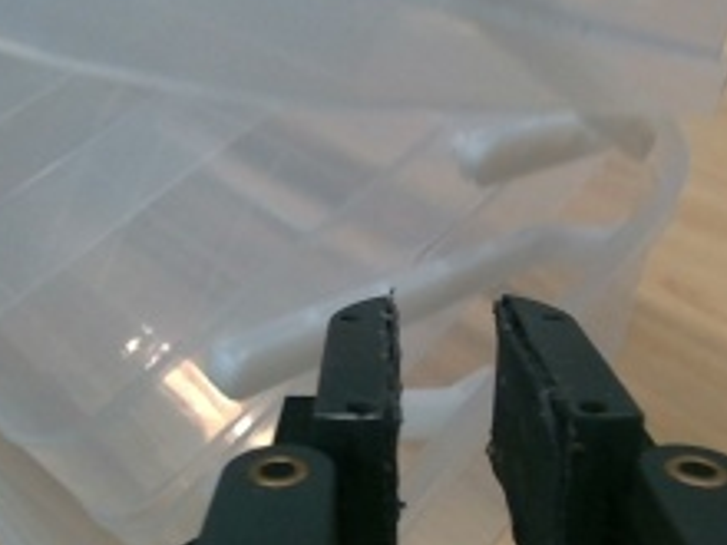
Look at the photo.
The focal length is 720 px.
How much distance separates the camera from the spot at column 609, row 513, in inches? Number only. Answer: 2.9
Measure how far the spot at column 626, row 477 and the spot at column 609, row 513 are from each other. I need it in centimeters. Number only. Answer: 0.4
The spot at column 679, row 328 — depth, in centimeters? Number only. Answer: 26.7
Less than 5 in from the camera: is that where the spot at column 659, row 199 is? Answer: Nope.
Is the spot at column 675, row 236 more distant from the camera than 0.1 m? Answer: Yep.
